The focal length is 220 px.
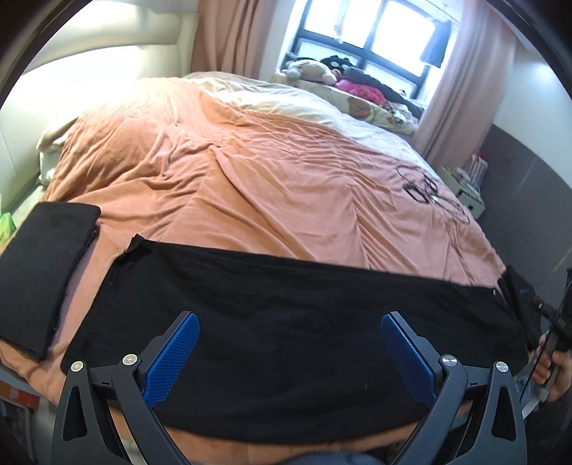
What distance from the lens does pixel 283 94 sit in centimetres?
98.9

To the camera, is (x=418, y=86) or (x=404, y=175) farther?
(x=418, y=86)

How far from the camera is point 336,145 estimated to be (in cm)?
77.2

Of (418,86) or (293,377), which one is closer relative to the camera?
(293,377)

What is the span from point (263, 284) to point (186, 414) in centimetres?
20.3

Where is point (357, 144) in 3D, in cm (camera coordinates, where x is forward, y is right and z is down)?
(85.4, 30.8, -45.1)

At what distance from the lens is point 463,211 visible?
0.712m

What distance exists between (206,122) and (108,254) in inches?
22.31

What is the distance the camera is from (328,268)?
1.160 feet

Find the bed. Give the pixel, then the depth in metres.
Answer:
(268, 172), 0.507 metres

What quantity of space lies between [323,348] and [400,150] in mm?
1209

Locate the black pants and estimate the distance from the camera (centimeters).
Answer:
(286, 315), 28.2 centimeters

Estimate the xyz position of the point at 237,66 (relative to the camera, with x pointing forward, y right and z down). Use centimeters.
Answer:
(103.9, -32.3, -117.4)

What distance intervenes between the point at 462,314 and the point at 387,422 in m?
0.300

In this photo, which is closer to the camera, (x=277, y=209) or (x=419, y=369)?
(x=419, y=369)

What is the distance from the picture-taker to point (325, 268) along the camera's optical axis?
351 millimetres

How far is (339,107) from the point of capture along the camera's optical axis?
130.7cm

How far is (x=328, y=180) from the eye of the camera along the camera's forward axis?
562mm

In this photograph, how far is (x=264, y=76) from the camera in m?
1.167

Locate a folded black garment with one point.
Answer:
(43, 272)
